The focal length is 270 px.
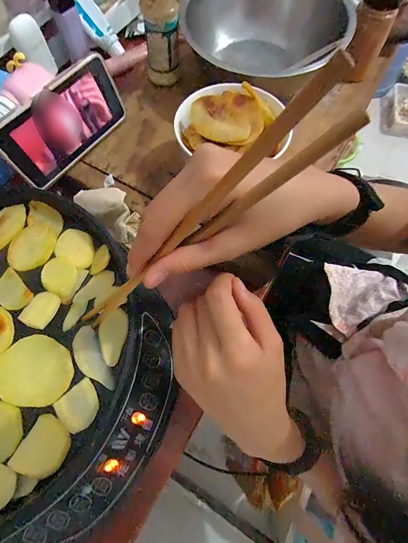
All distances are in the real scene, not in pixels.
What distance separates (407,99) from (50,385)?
203.8 centimetres

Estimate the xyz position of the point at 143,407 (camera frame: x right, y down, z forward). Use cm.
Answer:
(-5.6, 12.2, 23.7)

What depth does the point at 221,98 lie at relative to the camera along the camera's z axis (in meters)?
0.279

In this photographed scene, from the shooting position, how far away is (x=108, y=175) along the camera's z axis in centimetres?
33.6

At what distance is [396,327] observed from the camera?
21.6cm

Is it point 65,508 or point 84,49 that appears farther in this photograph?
point 84,49

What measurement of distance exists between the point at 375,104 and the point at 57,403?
198.5cm

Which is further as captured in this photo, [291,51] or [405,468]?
[291,51]

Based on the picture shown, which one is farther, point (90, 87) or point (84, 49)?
point (84, 49)

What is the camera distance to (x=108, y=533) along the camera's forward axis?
213 mm

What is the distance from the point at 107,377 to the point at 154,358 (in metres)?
0.048

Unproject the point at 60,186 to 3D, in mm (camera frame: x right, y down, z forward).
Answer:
(-186, -109, 327)

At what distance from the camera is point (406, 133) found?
4.904 ft

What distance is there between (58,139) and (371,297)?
0.533 m

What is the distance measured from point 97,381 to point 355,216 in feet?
0.890

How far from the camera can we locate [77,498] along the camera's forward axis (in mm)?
206

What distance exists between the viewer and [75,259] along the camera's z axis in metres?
0.283

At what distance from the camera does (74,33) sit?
1.330 ft

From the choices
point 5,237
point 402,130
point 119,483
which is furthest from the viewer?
point 402,130

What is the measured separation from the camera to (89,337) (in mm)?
258

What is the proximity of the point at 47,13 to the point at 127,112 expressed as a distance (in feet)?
0.661

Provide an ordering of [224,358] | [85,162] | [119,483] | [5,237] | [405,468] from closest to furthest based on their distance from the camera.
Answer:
[224,358], [405,468], [119,483], [5,237], [85,162]

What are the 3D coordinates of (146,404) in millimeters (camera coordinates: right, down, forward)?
(-53, 120, 239)
